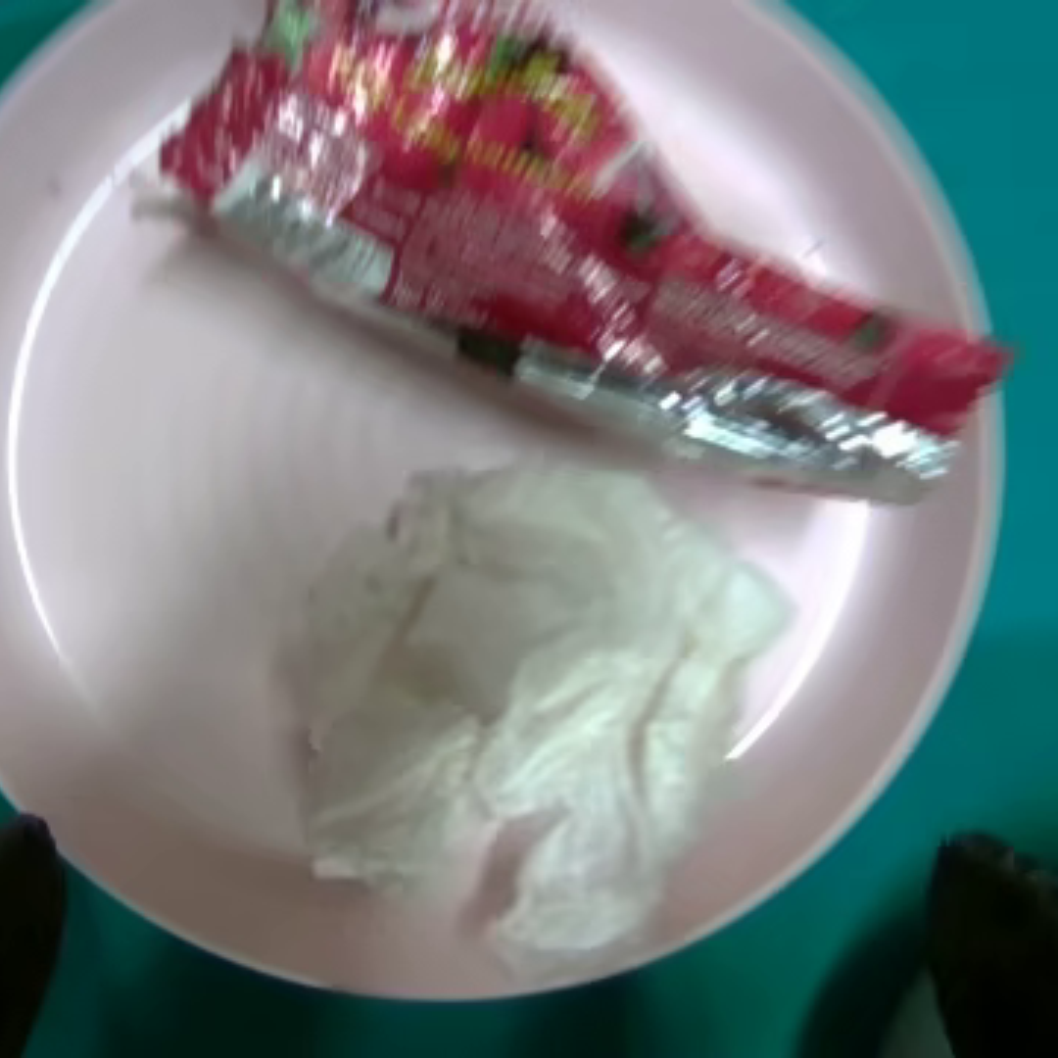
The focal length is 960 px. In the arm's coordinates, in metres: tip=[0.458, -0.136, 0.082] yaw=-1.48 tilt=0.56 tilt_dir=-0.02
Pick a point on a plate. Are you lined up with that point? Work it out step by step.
Plate: pixel (154, 427)
Spot straight below the gripper: (464, 766)
Gap right in the picture ~ -0.057 m
Gap up in the picture ~ 0.060 m
Picture right, in the arm's axes = (cos(yaw), sin(yaw)) = (cos(-1.48), sin(-1.48)) = (0.091, -0.996)
Picture up, in the arm's axes = (-sin(yaw), cos(yaw)) = (0.996, 0.091)
Move = gap right * picture right + gap up * picture up = -0.057 * (0.091, -0.996) + 0.060 * (0.996, 0.091) = (0.055, 0.062) m
Goal = tip + move = (0.458, -0.136) + (0.055, 0.062) = (0.513, -0.074) m
Length of the move = sqrt(0.055**2 + 0.062**2) = 0.083 m
Lined up (within 0.02 m)? 0.083 >= 0.02, so no
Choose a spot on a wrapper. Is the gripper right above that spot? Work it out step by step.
Wrapper: pixel (409, 145)
Spot straight below the gripper: (464, 766)
Gap right in the picture ~ -0.010 m
Gap up in the picture ~ 0.102 m
Picture right, in the arm's axes = (cos(yaw), sin(yaw)) = (cos(-1.48), sin(-1.48)) = (0.091, -0.996)
Picture up, in the arm's axes = (-sin(yaw), cos(yaw)) = (0.996, 0.091)
Move = gap right * picture right + gap up * picture up = -0.010 * (0.091, -0.996) + 0.102 * (0.996, 0.091) = (0.101, 0.019) m
Goal = tip + move = (0.458, -0.136) + (0.101, 0.019) = (0.559, -0.117) m
Length of the move = sqrt(0.101**2 + 0.019**2) = 0.103 m
Lined up (within 0.02 m)? 0.103 >= 0.02, so no
